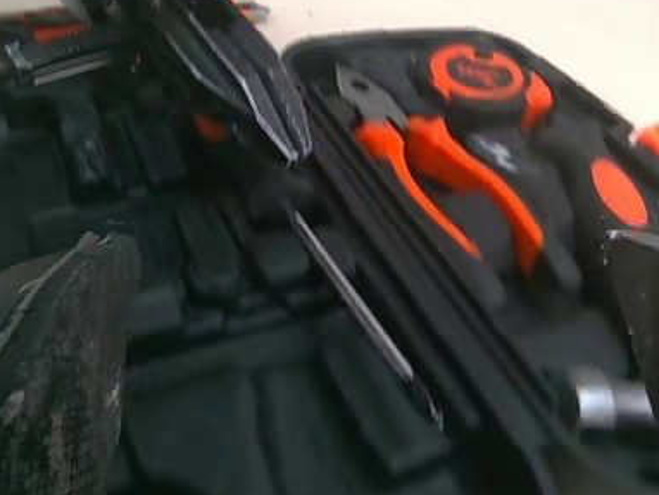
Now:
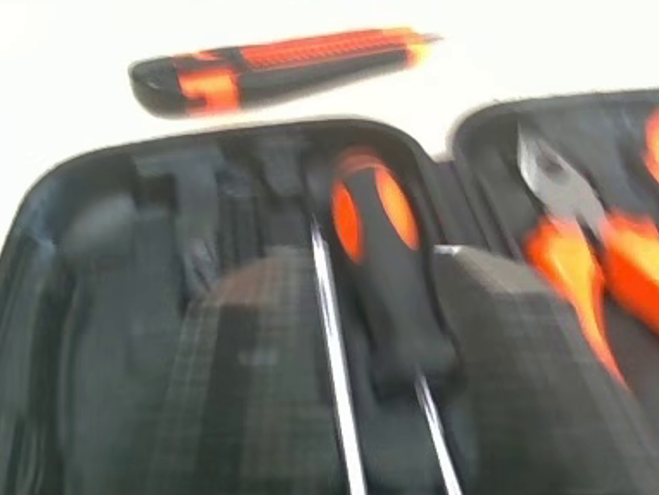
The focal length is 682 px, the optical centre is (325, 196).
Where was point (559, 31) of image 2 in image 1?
[350, 8]
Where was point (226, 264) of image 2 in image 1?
[110, 161]
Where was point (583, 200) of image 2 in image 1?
[387, 105]
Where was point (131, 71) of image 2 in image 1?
out of view
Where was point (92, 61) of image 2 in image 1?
out of view
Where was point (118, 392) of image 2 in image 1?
[28, 258]
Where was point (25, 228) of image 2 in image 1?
out of view
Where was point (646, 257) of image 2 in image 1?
[435, 134]
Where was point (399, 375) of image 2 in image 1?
[271, 214]
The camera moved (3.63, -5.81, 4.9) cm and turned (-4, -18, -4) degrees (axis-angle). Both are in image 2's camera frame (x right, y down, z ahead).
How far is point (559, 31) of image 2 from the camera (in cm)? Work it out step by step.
Match in image 1: (350, 8)
Lens distortion: small
With the camera's turn undone = (350, 8) rotated by (4, 18, 4) degrees = (594, -49)
Shift in y = -49 - 31 = -80 px
Pixels from centre = -49 - 196 = -245 px
Depth = (focal length · move down - pixels from centre · move ahead) / shift = (682 · (-5.81) - (-245) · 4.9) / (-80) = (-3962.42 - (-1200.5)) / (-80) = -2761.92 / (-80) = 34.5 cm
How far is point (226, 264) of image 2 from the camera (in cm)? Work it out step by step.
Match in image 1: (110, 161)
Lens distortion: small
With the camera's turn undone = (110, 161) rotated by (4, 18, 4) degrees = (335, 108)
Shift in y = 108 - 264 = -156 px
Pixels from centre = 108 - 196 = -88 px
Depth = (focal length · move down - pixels from centre · move ahead) / shift = (682 · (-5.81) - (-88) · 4.9) / (-156) = (-3962.42 - (-431.2)) / (-156) = -3531.22 / (-156) = 22.6 cm
